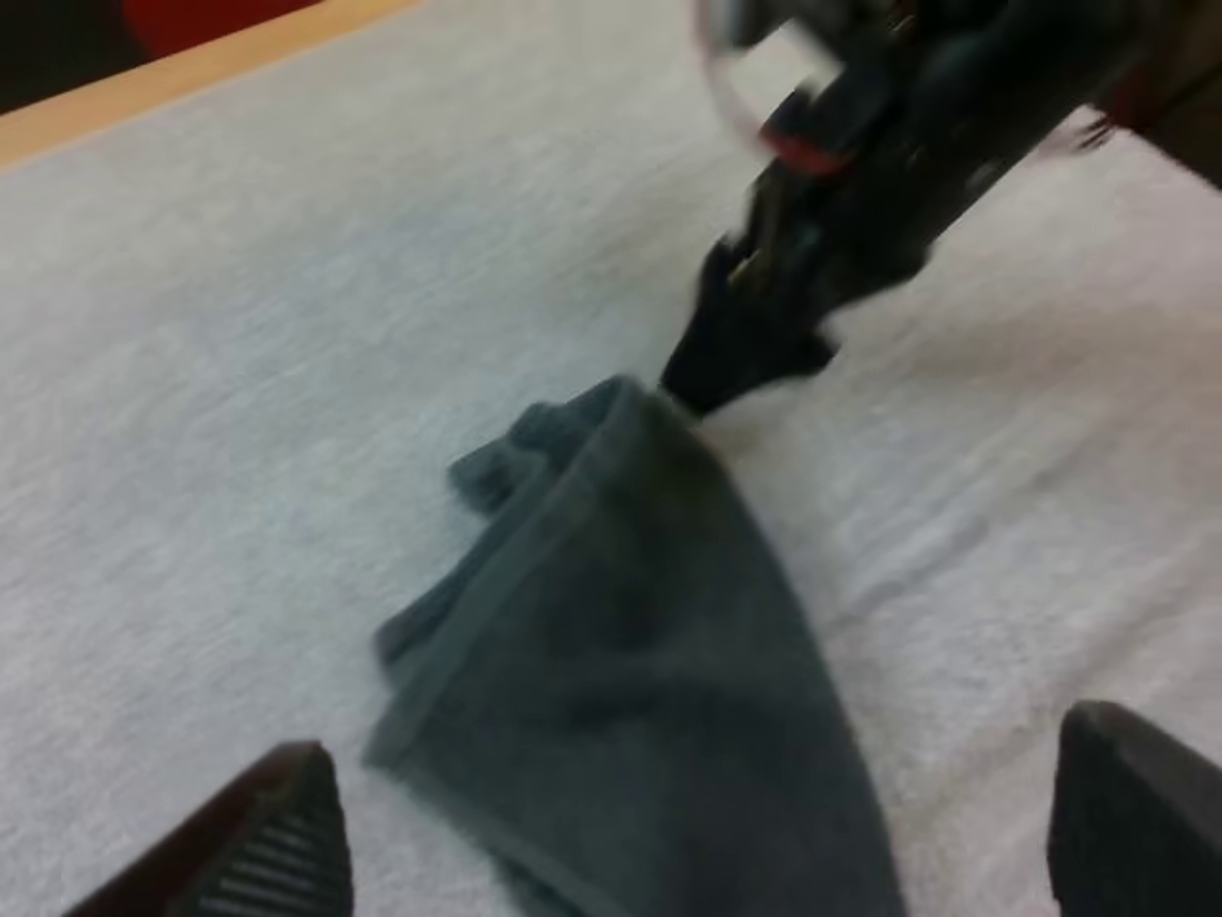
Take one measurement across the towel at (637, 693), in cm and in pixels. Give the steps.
True span ≈ 15.0 cm
Endpoints: (408, 786), (808, 625)
Apparent span = sqrt((808 - 408)^2 + (786 - 625)^2) = 431 px
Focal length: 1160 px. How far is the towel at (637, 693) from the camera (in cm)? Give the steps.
Distance from the camera = focal length * true span / apparent span = 1160 * 15.0 / 431 = 40.4 cm
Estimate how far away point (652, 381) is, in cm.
49.4
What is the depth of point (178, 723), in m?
0.387
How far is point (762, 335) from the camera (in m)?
0.409
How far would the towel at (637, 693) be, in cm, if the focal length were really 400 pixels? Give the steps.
Distance from the camera = focal length * true span / apparent span = 400 * 15.0 / 431 = 13.9 cm
